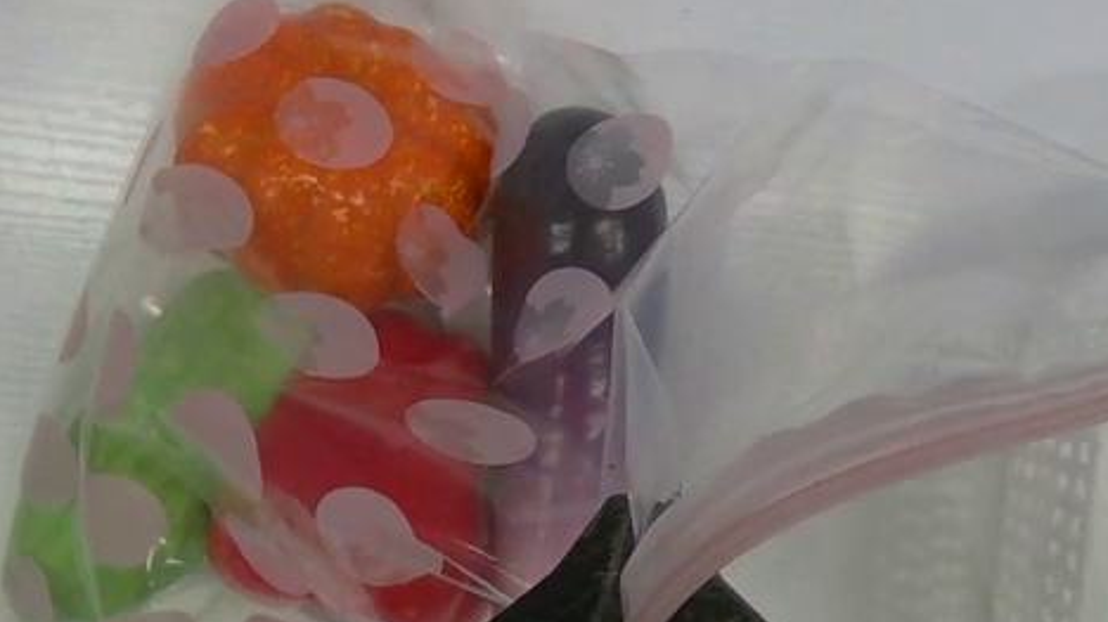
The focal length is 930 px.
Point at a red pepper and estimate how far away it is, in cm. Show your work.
Pixel: (370, 429)
Edge pixels: (266, 481), (484, 479)
Apparent span = √((484 − 266)² + (481 − 479)²) = 218 px
True span ≈ 5.8 cm
Distance = focal length × true span ÷ apparent span = 930 × 5.8 ÷ 218 = 24.7 cm
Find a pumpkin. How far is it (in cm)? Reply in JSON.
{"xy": [323, 157], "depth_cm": 24.1}
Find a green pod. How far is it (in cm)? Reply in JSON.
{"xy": [121, 476], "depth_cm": 25.6}
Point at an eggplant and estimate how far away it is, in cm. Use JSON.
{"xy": [571, 275], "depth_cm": 25.7}
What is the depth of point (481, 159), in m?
0.261
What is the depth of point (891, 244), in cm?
33.7
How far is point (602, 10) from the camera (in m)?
0.288
